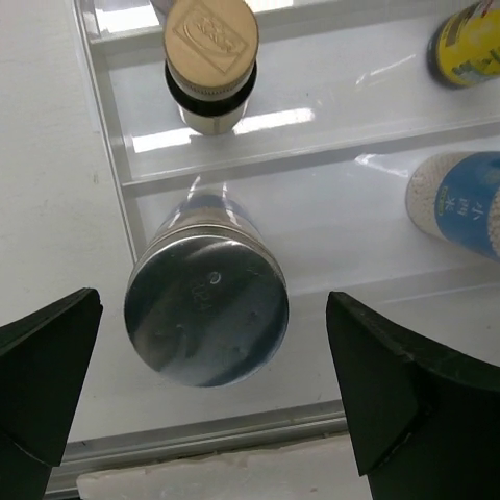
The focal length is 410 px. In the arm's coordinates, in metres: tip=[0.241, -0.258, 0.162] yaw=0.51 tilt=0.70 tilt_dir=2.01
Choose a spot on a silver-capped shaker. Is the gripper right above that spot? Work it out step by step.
Silver-capped shaker: pixel (206, 323)
Where the gripper would land: (210, 299)
Error right in the picture ≈ -0.001 m
Error up in the picture ≈ -0.006 m
Picture right, in the arm's axes = (cos(yaw), sin(yaw)) = (cos(0.51), sin(0.51)) = (0.873, 0.488)
Picture up, in the arm's axes = (-sin(yaw), cos(yaw)) = (-0.488, 0.873)
Move = error right · picture right + error up · picture up = -0.001 · (0.873, 0.488) + (-0.006) · (-0.488, 0.873) = (0.002, -0.006) m
New position = tip + move = (0.241, -0.258) + (0.002, -0.006) = (0.243, -0.264) m
Distance to move = √(0.002² + (-0.006)²) = 0.006 m
Lined up (within 0.02 m)? 0.006 < 0.02, so yes
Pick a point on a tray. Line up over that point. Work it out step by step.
Tray: pixel (317, 156)
Where the gripper would land: (210, 299)
Error right in the picture ≈ 0.074 m
Error up in the picture ≈ 0.058 m
Picture right, in the arm's axes = (cos(yaw), sin(yaw)) = (cos(0.51), sin(0.51)) = (0.873, 0.488)
Picture up, in the arm's axes = (-sin(yaw), cos(yaw)) = (-0.488, 0.873)
Move = error right · picture right + error up · picture up = 0.074 · (0.873, 0.488) + 0.058 · (-0.488, 0.873) = (0.036, 0.087) m
New position = tip + move = (0.241, -0.258) + (0.036, 0.087) = (0.277, -0.171) m
Distance to move = √(0.036² + 0.087²) = 0.094 m
Lined up to begin with (within 0.02 m)? 0.094 ≥ 0.02, so no
